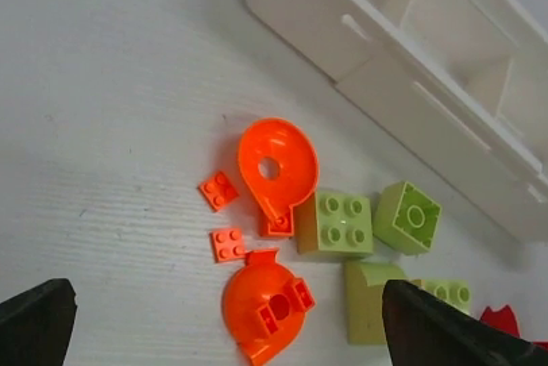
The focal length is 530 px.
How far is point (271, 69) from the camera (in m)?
0.30
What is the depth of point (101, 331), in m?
0.23
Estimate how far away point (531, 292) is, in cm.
37.8
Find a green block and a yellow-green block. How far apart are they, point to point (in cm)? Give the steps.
Green block: pixel (406, 212), depth ~ 30.3 cm
Yellow-green block: pixel (367, 278), depth ~ 28.5 cm
Gap in the image plane ~ 4.5 cm
Depth gap = 30.3 - 28.5 = 1.8 cm
Straight-line distance = sqrt(gap in the image plane**2 + depth gap**2) = sqrt(4.5**2 + 1.8**2) = 4.8 cm
